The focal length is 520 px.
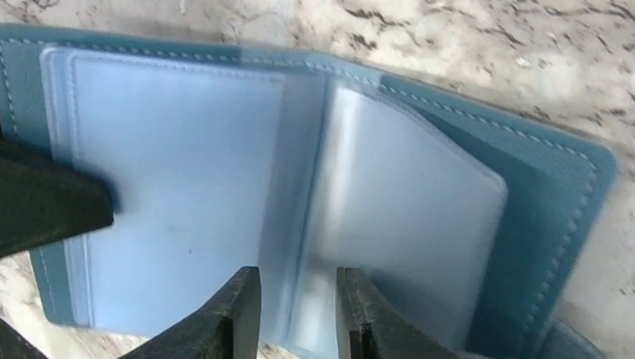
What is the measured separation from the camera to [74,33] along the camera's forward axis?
4.94 inches

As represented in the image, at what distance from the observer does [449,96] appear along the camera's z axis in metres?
0.125

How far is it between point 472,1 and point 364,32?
0.028m

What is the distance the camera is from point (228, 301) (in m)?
0.111

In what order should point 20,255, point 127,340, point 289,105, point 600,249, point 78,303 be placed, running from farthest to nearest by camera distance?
1. point 20,255
2. point 127,340
3. point 78,303
4. point 289,105
5. point 600,249

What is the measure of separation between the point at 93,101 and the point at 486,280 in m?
0.110

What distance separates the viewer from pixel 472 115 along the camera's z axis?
0.123 meters

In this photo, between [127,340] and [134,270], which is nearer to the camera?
[134,270]

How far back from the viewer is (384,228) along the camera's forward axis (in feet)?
0.465

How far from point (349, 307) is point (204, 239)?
5.6cm

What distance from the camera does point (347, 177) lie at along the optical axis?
145 millimetres

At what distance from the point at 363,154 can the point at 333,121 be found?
0.013 metres

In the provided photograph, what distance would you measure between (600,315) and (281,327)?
9.7 centimetres

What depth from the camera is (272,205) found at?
0.491 ft

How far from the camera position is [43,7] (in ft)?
0.657

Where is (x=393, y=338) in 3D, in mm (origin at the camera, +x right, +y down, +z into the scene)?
(13, 28, 90)

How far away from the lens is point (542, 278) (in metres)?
0.123

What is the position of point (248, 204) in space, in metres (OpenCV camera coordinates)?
(-0.020, 0.007, 0.148)

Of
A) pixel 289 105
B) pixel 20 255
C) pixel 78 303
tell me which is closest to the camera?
pixel 289 105

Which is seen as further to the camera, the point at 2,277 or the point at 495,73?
the point at 2,277

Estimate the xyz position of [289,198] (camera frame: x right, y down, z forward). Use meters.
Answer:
(-0.008, 0.006, 0.151)

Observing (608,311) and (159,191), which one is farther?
(159,191)

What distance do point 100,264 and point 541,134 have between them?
5.01 inches
